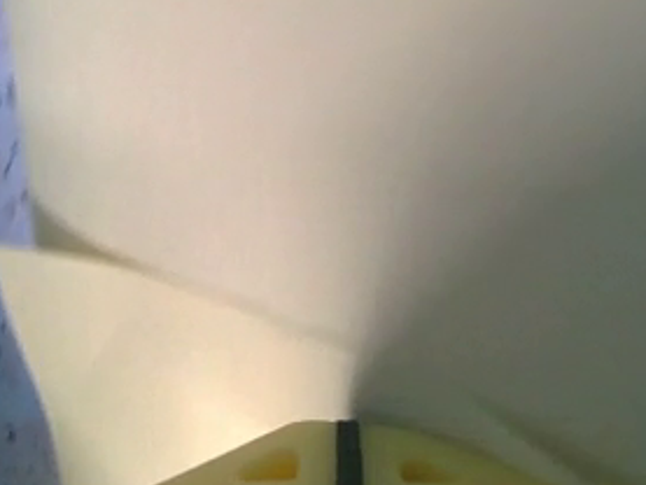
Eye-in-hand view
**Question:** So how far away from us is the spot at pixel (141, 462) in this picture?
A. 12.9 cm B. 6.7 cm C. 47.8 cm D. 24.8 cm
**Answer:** A

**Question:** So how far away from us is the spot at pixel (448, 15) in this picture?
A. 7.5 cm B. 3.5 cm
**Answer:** A

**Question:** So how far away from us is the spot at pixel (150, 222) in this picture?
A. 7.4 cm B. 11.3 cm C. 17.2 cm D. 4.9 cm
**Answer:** B

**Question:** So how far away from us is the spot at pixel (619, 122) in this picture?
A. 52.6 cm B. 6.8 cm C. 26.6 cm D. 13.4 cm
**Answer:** B

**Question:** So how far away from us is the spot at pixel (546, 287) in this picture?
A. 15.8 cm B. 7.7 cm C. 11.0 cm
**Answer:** B

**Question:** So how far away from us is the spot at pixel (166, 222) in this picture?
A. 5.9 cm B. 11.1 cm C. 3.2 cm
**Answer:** B

